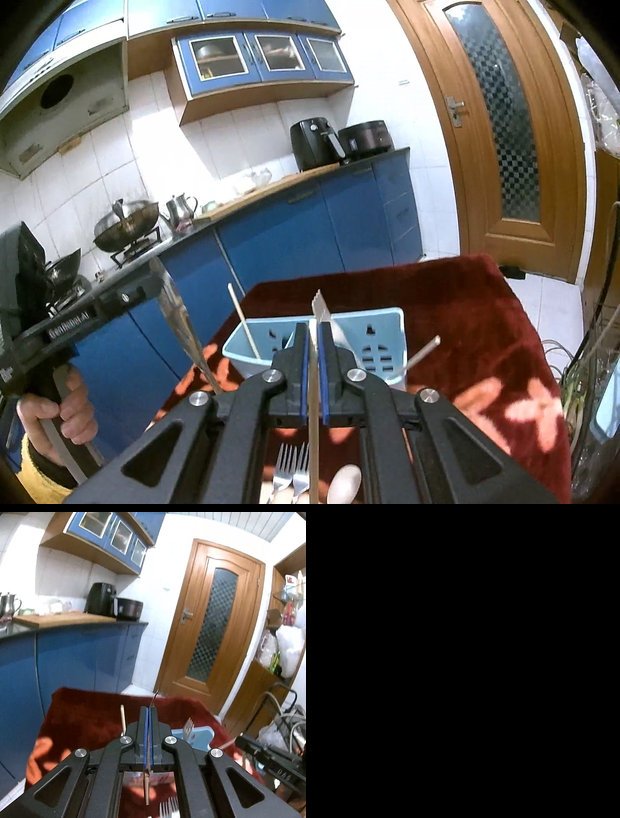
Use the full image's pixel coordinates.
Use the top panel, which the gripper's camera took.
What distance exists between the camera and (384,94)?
1.149m

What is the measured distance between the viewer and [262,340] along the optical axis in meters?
0.294

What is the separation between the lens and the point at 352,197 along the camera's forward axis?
1.064m

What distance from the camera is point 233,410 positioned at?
0.061m

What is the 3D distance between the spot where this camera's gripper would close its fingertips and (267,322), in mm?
159

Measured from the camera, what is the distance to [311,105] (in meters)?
1.389

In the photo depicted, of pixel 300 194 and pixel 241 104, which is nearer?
pixel 300 194

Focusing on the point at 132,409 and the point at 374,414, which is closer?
the point at 374,414

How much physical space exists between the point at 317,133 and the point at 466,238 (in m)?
1.100

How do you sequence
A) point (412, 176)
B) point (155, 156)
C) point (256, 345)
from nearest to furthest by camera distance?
1. point (256, 345)
2. point (155, 156)
3. point (412, 176)

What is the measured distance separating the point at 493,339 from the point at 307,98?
170.3cm

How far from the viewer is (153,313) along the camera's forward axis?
0.623 m

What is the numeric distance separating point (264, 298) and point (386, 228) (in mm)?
936

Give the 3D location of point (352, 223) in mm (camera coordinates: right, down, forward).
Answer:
(196, -211, 1095)

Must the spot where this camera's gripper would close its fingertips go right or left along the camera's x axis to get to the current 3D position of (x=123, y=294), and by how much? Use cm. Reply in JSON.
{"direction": "left", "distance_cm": 14.5}

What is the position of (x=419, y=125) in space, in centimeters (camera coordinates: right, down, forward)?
(65.1, -85.7, 112.0)

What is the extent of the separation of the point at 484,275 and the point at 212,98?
118.0cm

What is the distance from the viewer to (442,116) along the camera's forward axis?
38.65 inches

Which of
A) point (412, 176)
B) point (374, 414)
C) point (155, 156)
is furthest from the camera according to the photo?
point (412, 176)

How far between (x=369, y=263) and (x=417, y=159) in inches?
29.50

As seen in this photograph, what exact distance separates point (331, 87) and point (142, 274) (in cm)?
149.9

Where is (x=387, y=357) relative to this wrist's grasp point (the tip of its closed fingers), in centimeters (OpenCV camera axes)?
(8.6, 6.4, 11.8)

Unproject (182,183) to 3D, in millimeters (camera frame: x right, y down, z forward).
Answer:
(-656, -439, 1032)

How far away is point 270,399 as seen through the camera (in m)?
0.072

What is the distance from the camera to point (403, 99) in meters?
1.086

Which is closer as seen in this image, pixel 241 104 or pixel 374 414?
pixel 374 414

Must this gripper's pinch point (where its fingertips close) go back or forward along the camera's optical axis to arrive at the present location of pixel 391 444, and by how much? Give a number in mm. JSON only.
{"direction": "back", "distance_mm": 82}
